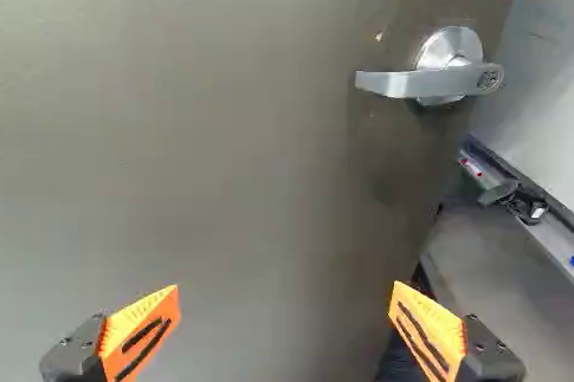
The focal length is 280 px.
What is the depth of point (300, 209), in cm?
39.3
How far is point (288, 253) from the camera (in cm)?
43.3
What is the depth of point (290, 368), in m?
0.618
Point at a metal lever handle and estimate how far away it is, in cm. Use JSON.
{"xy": [451, 72], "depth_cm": 27.5}
